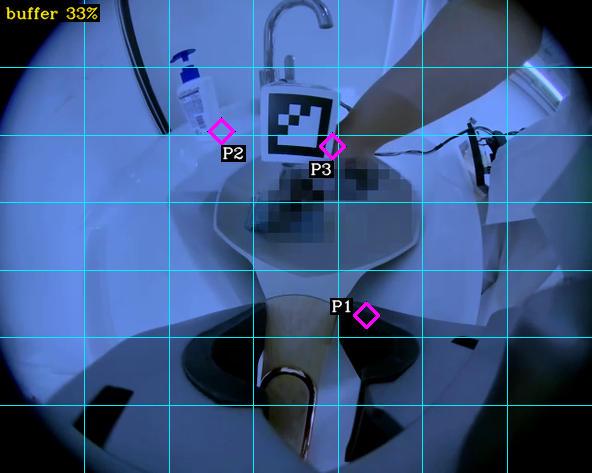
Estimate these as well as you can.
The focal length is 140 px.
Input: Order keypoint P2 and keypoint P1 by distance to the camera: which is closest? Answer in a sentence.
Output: Keypoint P1 is in front.
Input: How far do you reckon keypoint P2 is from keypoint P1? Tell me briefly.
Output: roughly 12.9in
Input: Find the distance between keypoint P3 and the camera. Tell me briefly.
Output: 4.1in, roughly.
